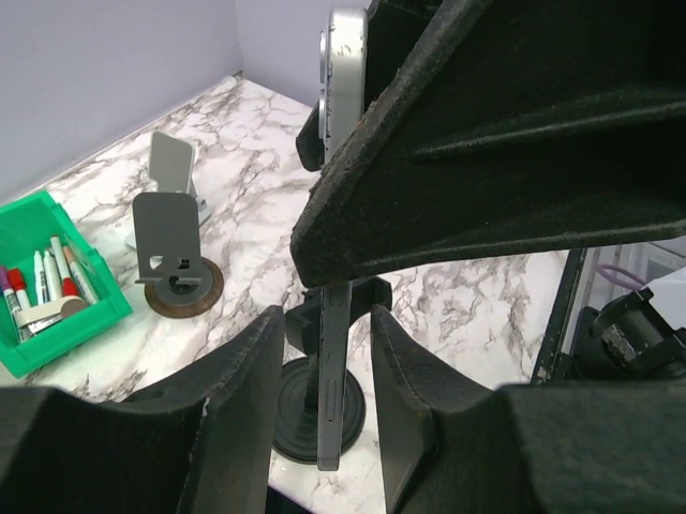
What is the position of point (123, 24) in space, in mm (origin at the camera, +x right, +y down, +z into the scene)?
(-327, -350, 610)

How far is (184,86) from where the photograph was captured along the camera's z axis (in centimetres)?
76.9

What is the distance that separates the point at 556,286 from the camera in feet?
1.97

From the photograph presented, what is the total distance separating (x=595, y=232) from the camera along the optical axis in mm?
81

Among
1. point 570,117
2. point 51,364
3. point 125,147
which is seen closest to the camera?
point 570,117

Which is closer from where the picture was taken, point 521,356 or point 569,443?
point 569,443

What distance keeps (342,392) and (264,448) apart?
2.8 centimetres

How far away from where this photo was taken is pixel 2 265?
495 millimetres

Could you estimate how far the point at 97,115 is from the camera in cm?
64.2

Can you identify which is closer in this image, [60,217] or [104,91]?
[60,217]

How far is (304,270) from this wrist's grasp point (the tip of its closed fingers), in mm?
58

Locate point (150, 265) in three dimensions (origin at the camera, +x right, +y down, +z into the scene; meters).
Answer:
(-0.216, 0.003, 0.460)

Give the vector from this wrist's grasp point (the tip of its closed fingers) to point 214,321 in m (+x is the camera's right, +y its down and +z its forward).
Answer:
(-0.150, 0.052, 0.351)

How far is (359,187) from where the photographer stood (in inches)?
3.29

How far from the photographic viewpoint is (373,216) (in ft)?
0.28

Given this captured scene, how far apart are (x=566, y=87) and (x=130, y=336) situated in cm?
50.5

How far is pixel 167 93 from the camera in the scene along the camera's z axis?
2.435 feet

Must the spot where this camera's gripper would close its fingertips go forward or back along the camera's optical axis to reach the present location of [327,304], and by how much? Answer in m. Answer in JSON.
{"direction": "back", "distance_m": 0.039}

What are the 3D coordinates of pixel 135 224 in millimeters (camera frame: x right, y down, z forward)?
(-225, -41, 446)

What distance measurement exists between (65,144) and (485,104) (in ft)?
2.36

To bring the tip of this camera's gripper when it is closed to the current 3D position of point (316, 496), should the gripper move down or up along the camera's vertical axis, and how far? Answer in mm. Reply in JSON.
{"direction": "down", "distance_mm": 204}

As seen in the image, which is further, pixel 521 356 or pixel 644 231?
pixel 521 356

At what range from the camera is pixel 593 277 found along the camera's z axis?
61.9 cm

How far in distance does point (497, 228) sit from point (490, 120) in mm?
23

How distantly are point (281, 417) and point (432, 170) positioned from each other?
39.6cm

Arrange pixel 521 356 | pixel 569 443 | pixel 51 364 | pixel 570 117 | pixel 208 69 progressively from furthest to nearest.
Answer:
pixel 208 69, pixel 521 356, pixel 51 364, pixel 570 117, pixel 569 443
